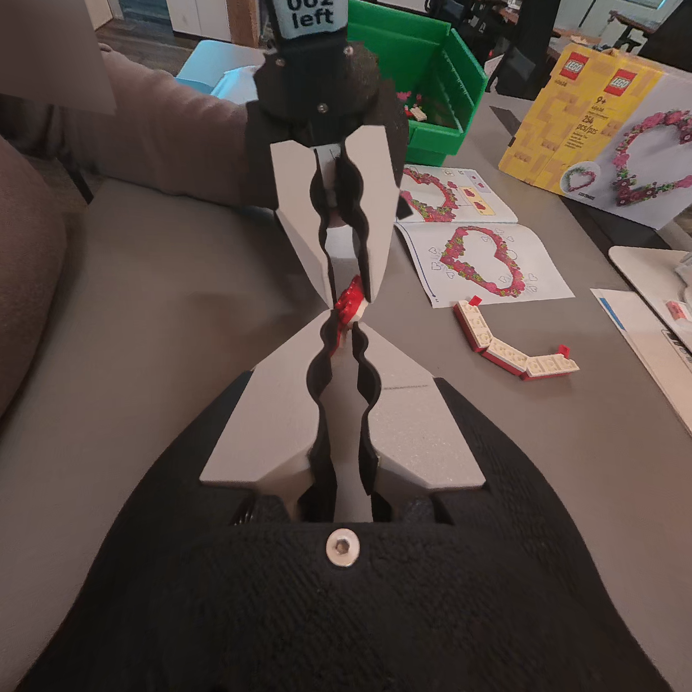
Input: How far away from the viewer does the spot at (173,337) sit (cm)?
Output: 20.8
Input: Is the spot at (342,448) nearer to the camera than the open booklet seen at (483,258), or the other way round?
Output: spot at (342,448)
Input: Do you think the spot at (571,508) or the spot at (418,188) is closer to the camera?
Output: spot at (571,508)
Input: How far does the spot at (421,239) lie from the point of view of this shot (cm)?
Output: 30.9
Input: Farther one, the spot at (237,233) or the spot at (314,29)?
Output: spot at (237,233)
